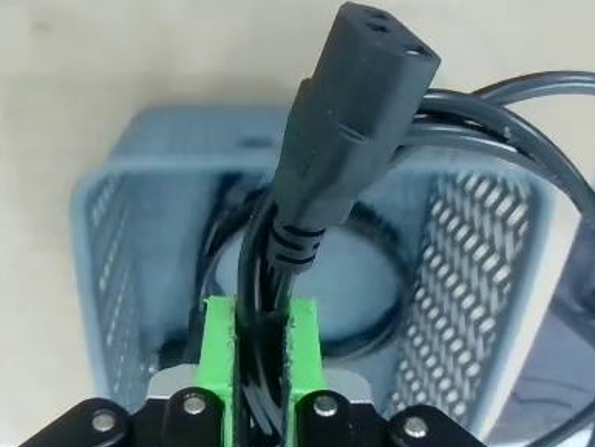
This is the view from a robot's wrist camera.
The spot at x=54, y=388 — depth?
Around 41.7 cm.
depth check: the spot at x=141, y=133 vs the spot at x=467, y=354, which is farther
The spot at x=467, y=354 is deeper.
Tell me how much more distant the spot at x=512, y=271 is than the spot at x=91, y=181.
It's 7.4 cm deeper.
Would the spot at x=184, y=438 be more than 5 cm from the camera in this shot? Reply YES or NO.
YES.
